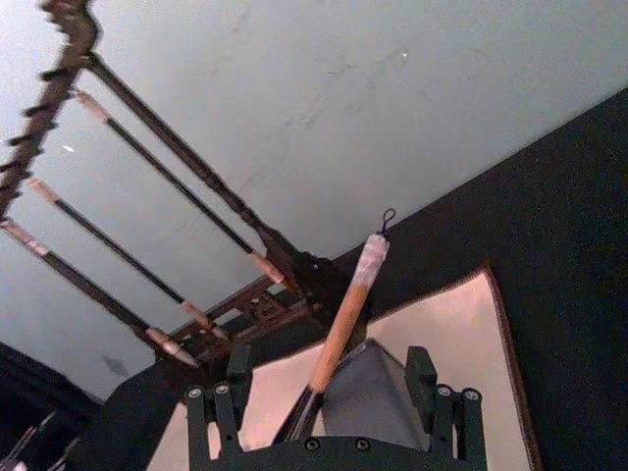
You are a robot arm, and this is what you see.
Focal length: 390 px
Find the depth of the surface at (526,158). I need it in centimeters. A rough figure will do. Digits only.
39

Under 100 cm from the camera, the surface at (40,306)? Reply YES or NO.
YES

Is the surface at (251,277) less than 100 cm from the camera? Reply YES or NO.
YES

How far is the surface at (74,78) beyond the surface at (579,375) as seen from the camera? I need it in centimeters. A rough figure will do. Digits only.
8

